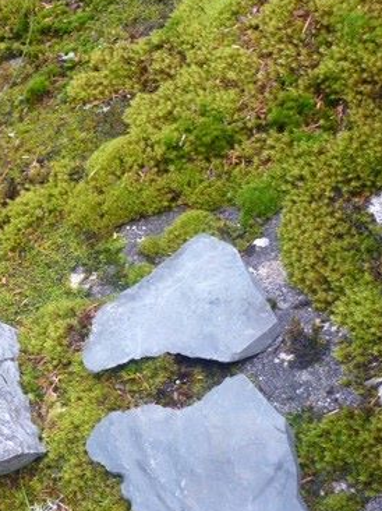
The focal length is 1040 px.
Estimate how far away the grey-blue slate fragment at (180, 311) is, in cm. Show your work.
Endpoints: (91, 322), (278, 322)
Actual size ≈ 11.5 cm
Size in pixels = 278 - 91 = 187 px
Distance = focal length · actual size / size in pixels = 1040 · 11.5 / 187 = 64.0 cm
